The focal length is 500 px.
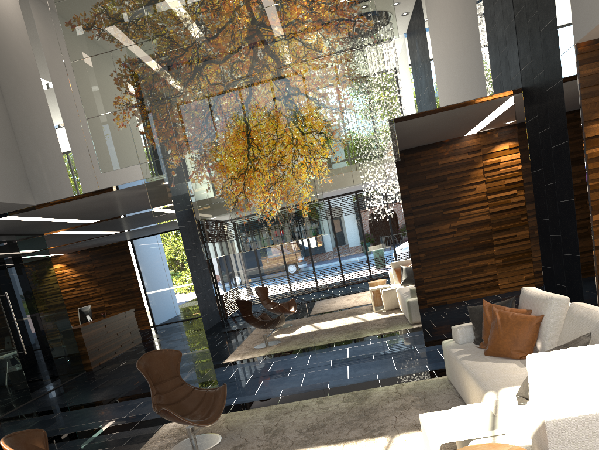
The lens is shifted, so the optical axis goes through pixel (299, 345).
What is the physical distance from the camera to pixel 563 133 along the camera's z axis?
195 inches

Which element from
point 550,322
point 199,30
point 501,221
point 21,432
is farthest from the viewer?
point 501,221

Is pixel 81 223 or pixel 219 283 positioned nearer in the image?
pixel 219 283

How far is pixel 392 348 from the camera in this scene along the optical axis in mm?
6553

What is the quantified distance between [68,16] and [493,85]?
15.3ft

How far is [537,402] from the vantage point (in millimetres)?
2346

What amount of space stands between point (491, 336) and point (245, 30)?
384 cm

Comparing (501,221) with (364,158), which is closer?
(364,158)

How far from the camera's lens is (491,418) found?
2.82 metres

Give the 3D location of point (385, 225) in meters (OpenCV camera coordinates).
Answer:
(1.06, -1.49, 6.22)

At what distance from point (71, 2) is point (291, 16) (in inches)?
89.2

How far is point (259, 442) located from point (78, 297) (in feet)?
44.5

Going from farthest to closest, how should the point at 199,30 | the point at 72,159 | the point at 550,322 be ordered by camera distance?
the point at 72,159
the point at 199,30
the point at 550,322

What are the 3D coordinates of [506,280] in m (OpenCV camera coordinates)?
(3.72, -1.17, 9.06)

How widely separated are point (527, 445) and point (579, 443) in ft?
1.14

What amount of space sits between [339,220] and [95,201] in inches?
142

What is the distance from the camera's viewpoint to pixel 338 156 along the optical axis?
5.23 metres

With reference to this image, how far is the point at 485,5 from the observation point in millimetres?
5614

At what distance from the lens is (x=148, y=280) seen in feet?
52.6

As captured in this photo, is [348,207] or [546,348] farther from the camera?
[348,207]

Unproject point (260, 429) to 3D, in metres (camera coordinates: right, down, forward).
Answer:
(-0.37, 0.78, 4.79)

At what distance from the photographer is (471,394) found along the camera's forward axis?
3.89 m

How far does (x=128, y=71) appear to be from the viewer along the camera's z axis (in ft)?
17.2
